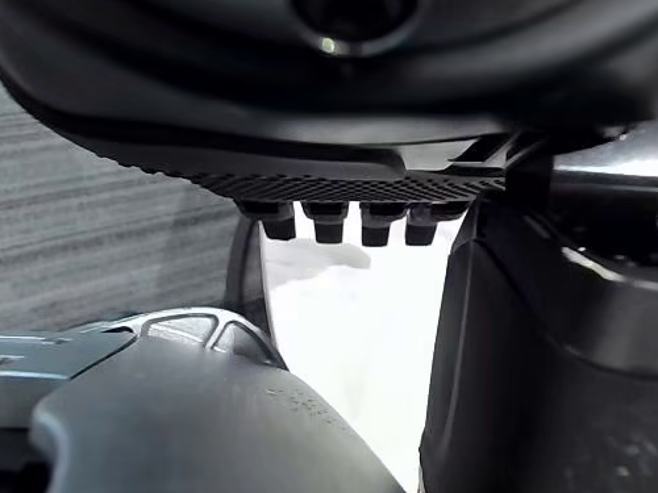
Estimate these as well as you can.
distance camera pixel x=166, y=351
11.0 cm
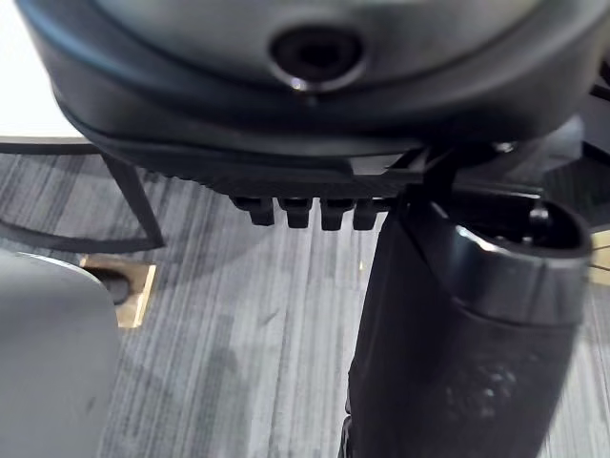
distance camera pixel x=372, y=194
7.8 cm
